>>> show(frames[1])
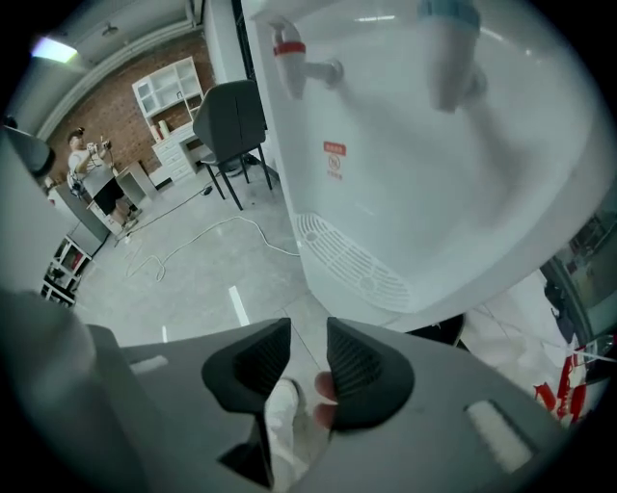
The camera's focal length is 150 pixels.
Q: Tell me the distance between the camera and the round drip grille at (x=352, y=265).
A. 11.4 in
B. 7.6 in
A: B
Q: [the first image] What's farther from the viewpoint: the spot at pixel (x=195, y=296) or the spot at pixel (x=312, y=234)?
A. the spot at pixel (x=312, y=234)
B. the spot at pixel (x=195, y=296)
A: B
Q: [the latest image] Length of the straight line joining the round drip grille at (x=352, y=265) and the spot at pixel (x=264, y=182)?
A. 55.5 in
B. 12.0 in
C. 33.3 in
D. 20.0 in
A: A
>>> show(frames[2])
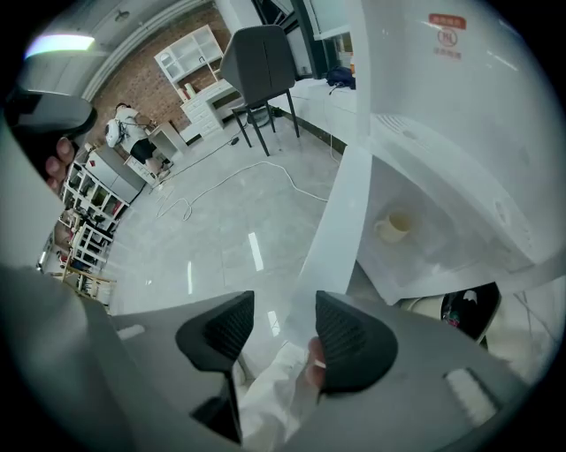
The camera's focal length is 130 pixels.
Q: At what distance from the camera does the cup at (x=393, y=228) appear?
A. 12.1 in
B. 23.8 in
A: A
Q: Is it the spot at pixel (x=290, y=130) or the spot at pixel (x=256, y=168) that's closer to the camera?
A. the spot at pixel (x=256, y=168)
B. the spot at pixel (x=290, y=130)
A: A
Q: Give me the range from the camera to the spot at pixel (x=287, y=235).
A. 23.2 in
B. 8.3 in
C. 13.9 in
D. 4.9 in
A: A
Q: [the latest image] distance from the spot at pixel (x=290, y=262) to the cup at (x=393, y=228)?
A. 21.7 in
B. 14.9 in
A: B
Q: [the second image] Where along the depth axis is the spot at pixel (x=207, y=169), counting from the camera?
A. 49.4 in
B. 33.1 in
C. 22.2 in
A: A
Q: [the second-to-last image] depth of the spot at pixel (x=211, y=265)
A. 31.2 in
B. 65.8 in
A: A
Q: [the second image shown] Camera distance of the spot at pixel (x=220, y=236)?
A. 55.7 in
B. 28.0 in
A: B
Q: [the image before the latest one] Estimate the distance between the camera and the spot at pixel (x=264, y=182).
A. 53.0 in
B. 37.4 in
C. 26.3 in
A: A
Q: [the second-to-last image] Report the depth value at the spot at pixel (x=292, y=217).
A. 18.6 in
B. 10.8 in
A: B
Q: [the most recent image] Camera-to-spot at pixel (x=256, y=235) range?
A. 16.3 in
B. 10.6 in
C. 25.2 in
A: C
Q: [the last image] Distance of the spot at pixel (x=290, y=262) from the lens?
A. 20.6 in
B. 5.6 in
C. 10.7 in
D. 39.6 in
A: A
